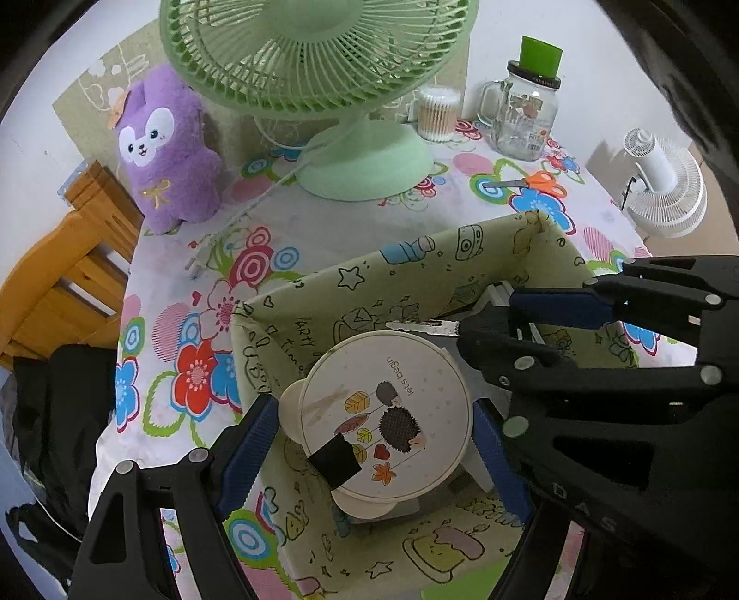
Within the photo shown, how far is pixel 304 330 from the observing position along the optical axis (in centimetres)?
16.5

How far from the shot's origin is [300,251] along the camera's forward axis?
0.271 meters

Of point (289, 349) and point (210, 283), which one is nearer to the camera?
point (289, 349)

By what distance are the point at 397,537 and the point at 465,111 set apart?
1.849 feet

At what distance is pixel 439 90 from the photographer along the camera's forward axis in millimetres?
285

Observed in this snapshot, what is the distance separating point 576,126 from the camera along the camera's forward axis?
409 millimetres

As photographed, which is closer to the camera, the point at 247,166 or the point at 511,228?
the point at 511,228

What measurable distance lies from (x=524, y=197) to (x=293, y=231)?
279 millimetres

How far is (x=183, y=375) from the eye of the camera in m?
0.226

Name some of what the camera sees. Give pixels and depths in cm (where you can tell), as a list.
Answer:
- open green fabric box (415,273): 15.1 cm
- wooden chair (55,276)
- green fan (360,157): 29.6 cm
- round cream lid (384,416): 11.3 cm
- cotton swab jar (438,112): 29.8 cm
- purple plush (167,152): 21.6 cm

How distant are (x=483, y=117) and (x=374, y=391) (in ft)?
1.366

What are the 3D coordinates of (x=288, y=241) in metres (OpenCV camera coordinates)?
(-0.088, -0.085, 0.278)

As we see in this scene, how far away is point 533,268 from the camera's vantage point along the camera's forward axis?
0.172 m

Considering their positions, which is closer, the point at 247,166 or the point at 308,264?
the point at 308,264

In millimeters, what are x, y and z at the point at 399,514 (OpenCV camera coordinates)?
(16, 117, 144)

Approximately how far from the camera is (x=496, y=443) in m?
0.084

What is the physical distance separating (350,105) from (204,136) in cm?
26.4

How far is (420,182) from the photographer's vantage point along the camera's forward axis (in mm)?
304
